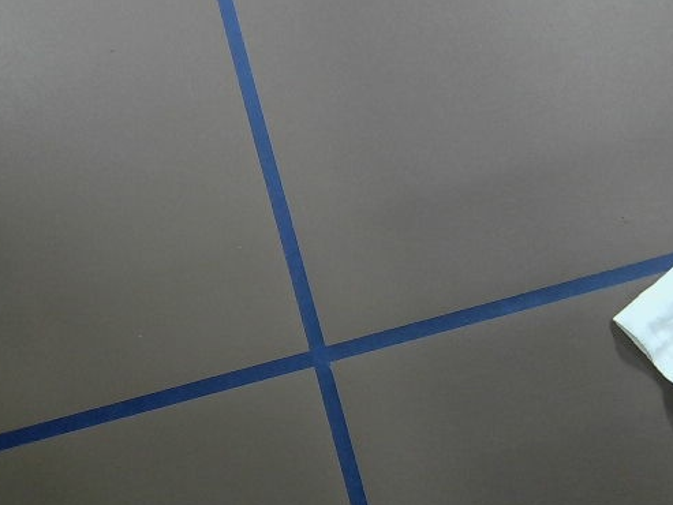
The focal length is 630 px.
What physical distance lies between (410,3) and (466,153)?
10.8 centimetres

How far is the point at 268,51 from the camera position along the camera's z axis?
0.42 metres

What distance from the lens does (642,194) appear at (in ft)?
1.33

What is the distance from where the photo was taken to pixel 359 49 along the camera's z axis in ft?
1.37

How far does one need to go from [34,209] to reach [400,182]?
0.24m

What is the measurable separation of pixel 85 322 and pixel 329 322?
6.08 inches

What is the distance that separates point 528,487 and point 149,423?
0.23 m

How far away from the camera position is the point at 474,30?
420 mm

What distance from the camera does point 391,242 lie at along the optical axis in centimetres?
40.2

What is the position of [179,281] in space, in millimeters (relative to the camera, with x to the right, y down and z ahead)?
(-99, 19, 398)

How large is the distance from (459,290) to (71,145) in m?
0.27

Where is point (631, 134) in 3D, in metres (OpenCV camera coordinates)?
(0.186, -0.075, 0.411)

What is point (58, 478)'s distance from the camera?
15.05 inches

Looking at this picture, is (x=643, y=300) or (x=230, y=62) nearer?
(x=643, y=300)

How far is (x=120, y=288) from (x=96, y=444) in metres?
0.10

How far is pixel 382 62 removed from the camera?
0.42 meters

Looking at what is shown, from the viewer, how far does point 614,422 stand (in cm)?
38.7

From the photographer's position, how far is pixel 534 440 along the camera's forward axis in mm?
386

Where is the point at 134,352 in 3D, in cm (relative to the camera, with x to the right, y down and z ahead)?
(-12.7, 6.3, 39.3)

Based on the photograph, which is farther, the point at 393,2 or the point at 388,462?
the point at 393,2

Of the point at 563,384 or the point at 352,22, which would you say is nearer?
the point at 563,384
